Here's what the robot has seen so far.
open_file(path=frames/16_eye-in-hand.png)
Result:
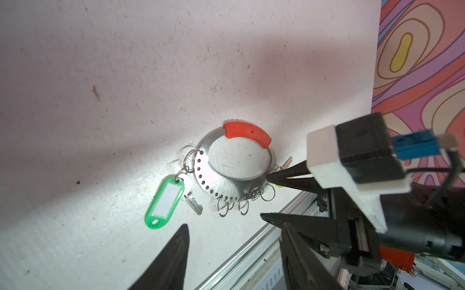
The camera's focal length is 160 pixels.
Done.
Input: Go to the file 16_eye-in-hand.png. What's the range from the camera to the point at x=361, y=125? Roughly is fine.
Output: About 98 mm from the camera.
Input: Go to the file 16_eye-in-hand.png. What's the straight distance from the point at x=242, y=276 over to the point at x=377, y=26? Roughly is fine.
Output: ~639 mm
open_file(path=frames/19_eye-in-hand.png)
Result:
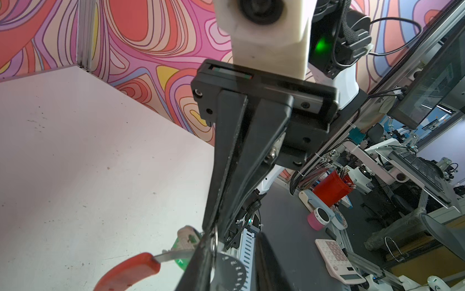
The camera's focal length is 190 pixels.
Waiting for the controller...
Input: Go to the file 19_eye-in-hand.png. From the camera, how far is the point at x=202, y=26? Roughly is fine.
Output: It's roughly 632 mm from the lens.
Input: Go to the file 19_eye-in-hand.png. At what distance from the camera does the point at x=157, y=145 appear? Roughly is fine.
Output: Depth: 644 mm.
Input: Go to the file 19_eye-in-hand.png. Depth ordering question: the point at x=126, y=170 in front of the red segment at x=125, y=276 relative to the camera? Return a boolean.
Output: false
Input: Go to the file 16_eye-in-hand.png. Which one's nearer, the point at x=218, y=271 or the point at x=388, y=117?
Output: The point at x=218, y=271 is closer to the camera.
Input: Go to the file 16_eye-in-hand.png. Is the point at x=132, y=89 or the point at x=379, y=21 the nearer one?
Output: I'd say the point at x=132, y=89.
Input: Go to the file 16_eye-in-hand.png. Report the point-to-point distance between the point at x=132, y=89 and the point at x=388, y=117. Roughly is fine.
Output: Just about 716 mm.
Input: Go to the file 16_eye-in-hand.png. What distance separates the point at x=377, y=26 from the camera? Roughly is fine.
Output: 439 mm from the camera.
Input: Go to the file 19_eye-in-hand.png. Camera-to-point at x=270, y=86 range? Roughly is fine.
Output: It's roughly 125 mm from the lens.
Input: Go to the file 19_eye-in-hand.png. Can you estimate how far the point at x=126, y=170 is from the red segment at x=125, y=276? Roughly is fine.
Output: Roughly 465 mm in a straight line.
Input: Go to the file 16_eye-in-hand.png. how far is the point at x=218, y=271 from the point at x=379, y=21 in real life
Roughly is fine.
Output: Approximately 733 mm.
